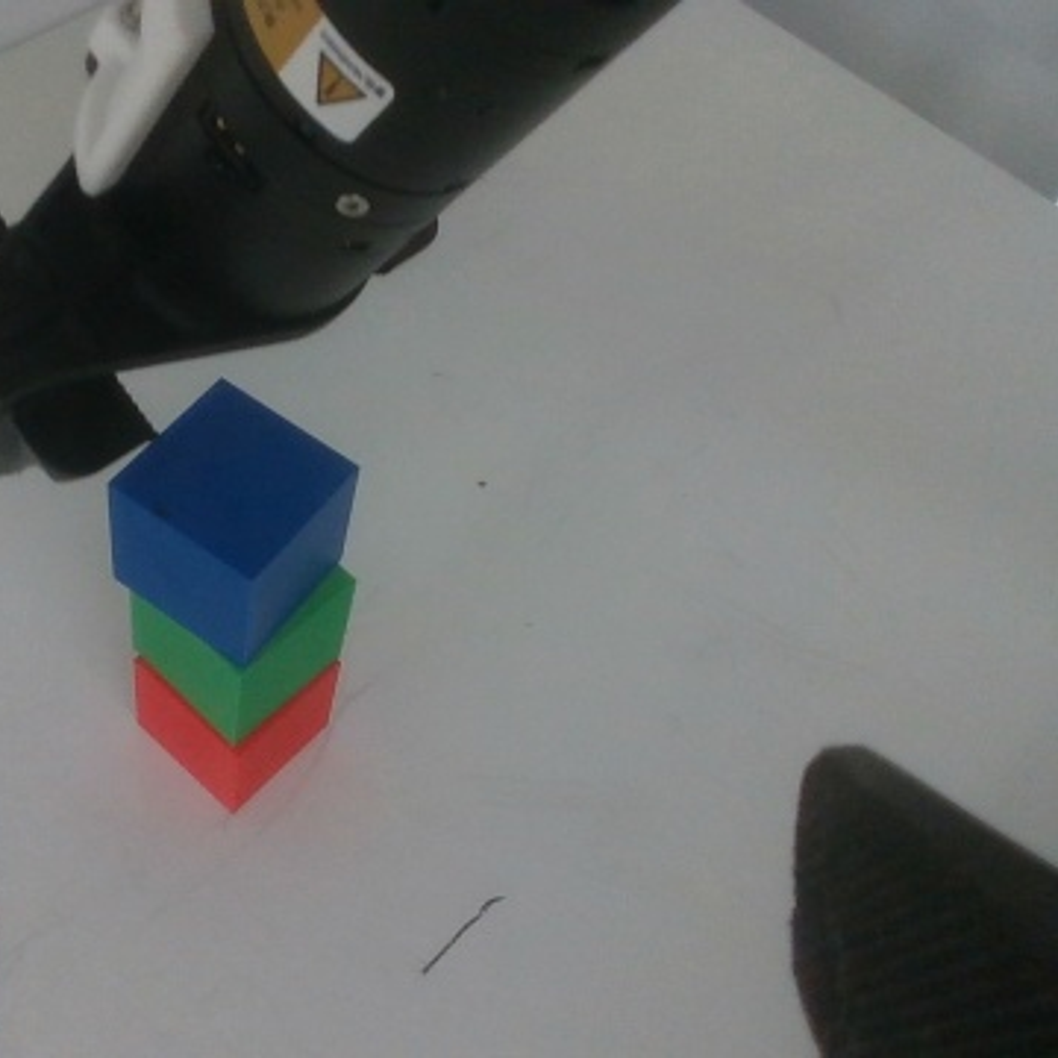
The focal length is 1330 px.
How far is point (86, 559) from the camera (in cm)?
54.4
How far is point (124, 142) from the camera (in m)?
0.26
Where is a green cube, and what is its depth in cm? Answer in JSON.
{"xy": [233, 692], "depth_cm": 40.3}
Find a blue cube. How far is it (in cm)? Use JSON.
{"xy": [233, 495], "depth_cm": 35.5}
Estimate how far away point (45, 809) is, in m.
0.48
